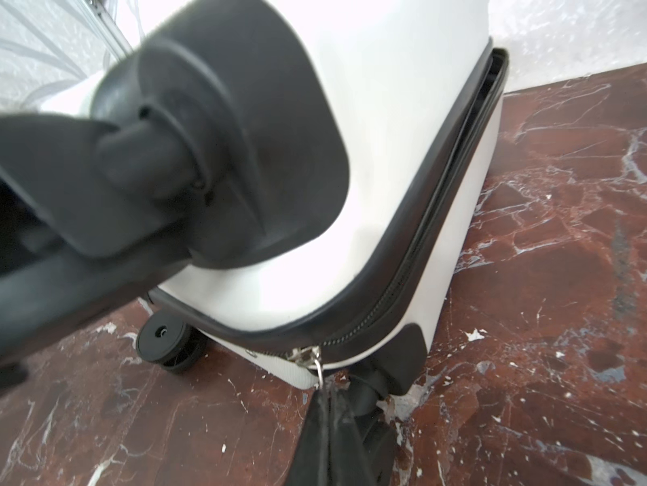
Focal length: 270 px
Operator: What depth would a depth sensor at the camera report for the surface at column 528, row 51?
Robot: Estimated at 421 millimetres.
Operator: how far away is the surface at column 640, row 361 from the camera in this shot
Robot: Its depth is about 171 millimetres.
Operator: Checking: how far is the surface at column 461, row 429 from my camera right now?
Robot: 182 millimetres from the camera.
Operator: Find the depth of the surface at column 610, row 15.
Robot: 368 millimetres.
Operator: Give the 3D distance separating the surface at column 43, row 85 and the surface at column 528, row 51.
Robot: About 900 millimetres apart.
